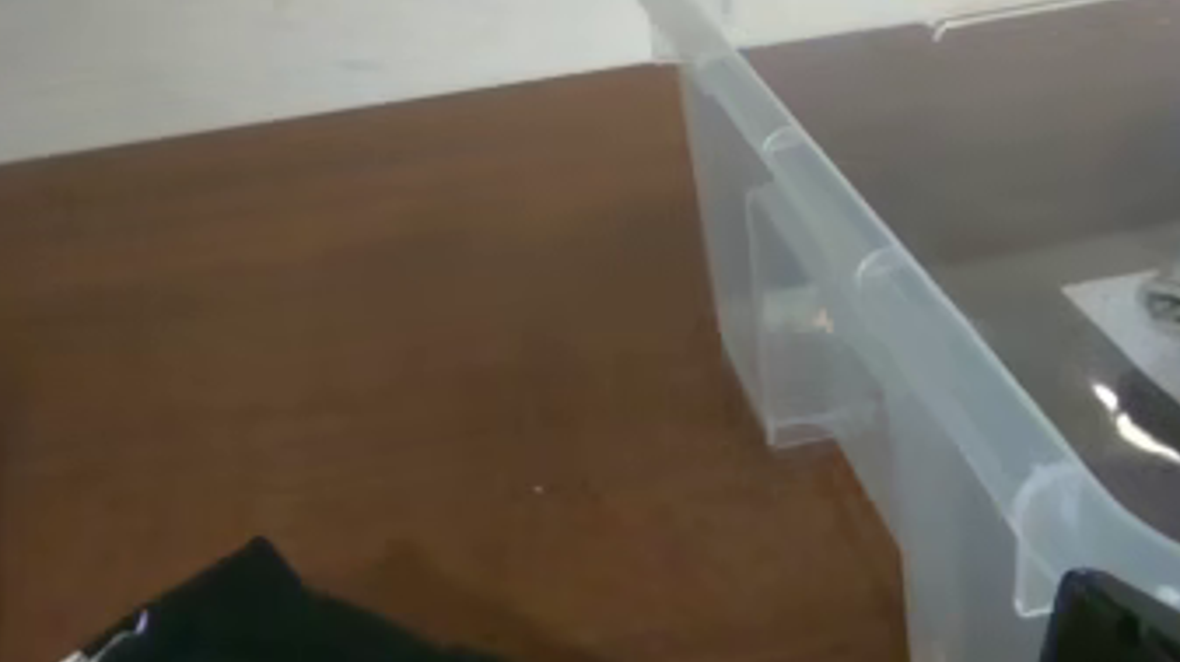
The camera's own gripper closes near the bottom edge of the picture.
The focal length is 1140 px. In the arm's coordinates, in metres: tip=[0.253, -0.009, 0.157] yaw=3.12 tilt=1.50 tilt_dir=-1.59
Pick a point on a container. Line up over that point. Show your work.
Container: pixel (982, 71)
Going straight down, the gripper lands: below the picture
Offset right in the picture: about 0.146 m
Offset up in the picture: about 0.276 m
Picture right, in the arm's axes = (cos(yaw), sin(yaw)) = (cos(3.12), sin(3.12)) = (-1.000, 0.022)
Picture up, in the arm's axes = (-sin(yaw), cos(yaw)) = (-0.022, -1.000)
Move = offset right * picture right + offset up * picture up = 0.146 * (-1.000, 0.022) + 0.276 * (-0.022, -1.000) = (-0.152, -0.273) m
Target = tip + move = (0.253, -0.009) + (-0.152, -0.273) = (0.101, -0.282) m
Length of the move = sqrt((-0.152)^2 + (-0.273)^2) = 0.312 m
Already lined up (within 0.02 m)? 0.312 >= 0.02, so no
